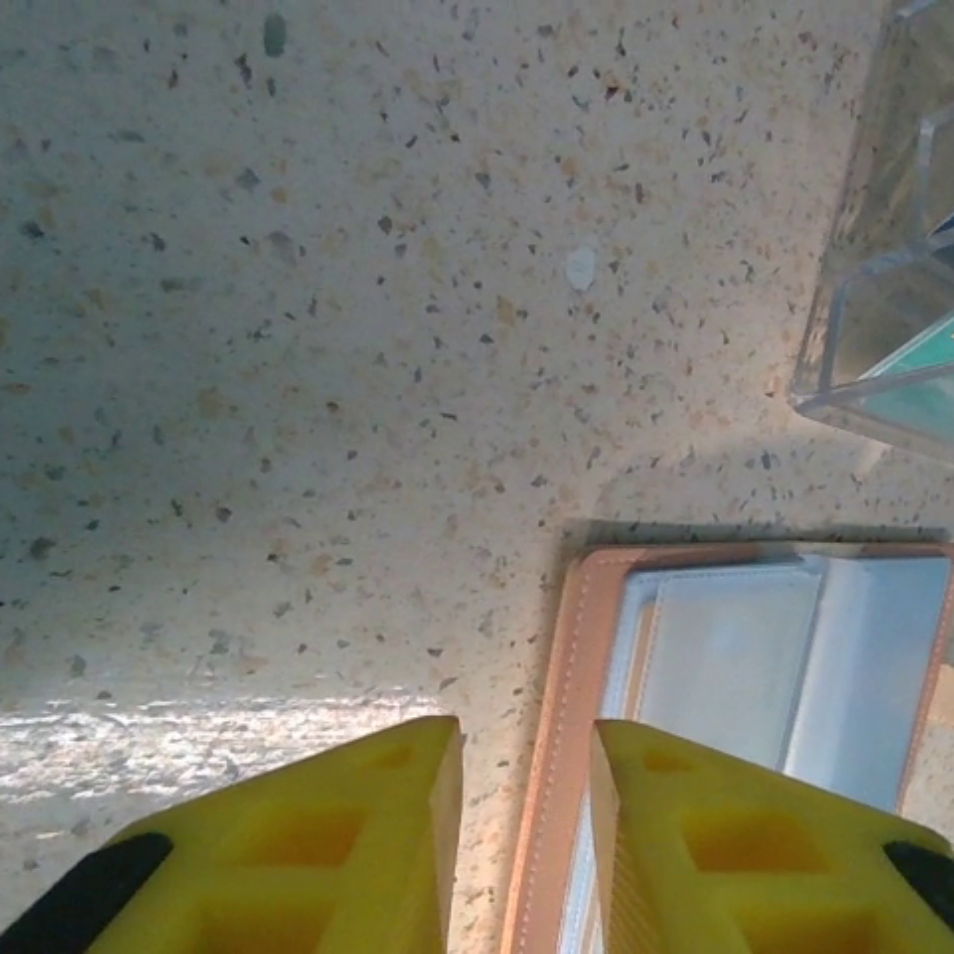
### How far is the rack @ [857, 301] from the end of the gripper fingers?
5.5 inches.

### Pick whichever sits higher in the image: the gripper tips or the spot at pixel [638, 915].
The gripper tips.

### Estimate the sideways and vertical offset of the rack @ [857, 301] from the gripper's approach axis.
Right: 3.0 inches and up: 1.1 inches.

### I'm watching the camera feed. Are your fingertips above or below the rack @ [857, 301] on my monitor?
Below.

